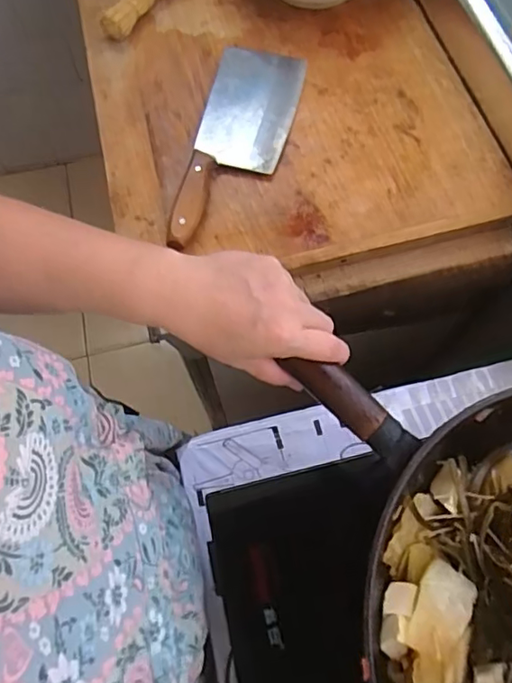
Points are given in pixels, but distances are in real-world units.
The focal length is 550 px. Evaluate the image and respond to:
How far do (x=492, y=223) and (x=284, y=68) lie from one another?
30.8cm

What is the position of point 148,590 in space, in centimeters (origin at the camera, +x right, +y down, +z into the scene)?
(-6.3, 14.0, 35.3)

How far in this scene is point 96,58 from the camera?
62.4 cm

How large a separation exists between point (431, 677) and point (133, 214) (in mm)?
458

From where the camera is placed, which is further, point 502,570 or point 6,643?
point 502,570

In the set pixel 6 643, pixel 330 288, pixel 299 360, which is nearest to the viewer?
pixel 6 643

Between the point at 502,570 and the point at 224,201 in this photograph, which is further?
the point at 224,201

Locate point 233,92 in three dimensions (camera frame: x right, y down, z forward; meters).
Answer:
(-0.026, -0.305, 0.614)

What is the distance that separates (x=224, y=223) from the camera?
572 millimetres

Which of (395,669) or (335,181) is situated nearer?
(395,669)

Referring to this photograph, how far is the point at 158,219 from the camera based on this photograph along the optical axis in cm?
56.7

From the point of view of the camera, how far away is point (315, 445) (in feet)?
2.074

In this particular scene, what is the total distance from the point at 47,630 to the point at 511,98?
664 millimetres

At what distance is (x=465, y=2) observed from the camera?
600mm

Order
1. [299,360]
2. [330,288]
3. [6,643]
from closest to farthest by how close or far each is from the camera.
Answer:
[6,643] → [299,360] → [330,288]

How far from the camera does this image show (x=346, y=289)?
583 millimetres

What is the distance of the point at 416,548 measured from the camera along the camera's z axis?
16.46 inches

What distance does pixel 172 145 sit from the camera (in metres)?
0.612

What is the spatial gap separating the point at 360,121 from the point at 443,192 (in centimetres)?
13.1

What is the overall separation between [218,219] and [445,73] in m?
0.349

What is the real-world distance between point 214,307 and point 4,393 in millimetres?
141

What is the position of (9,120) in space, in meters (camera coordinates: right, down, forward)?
(-0.610, -0.559, 1.277)

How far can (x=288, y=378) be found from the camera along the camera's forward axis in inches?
16.68
